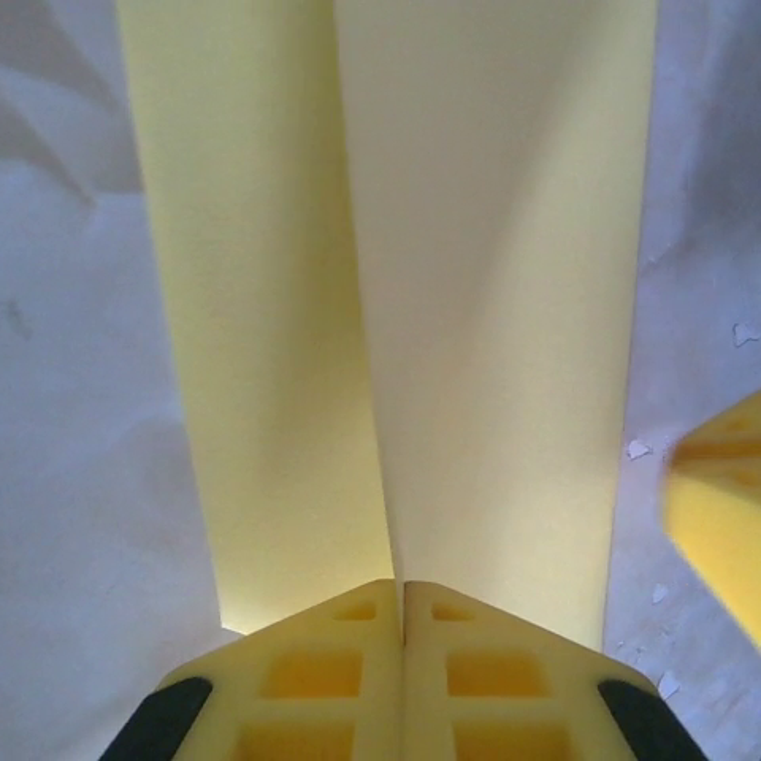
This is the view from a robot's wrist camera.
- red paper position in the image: red paper not found
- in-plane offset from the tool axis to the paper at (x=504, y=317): right by 18 mm / up by 33 mm
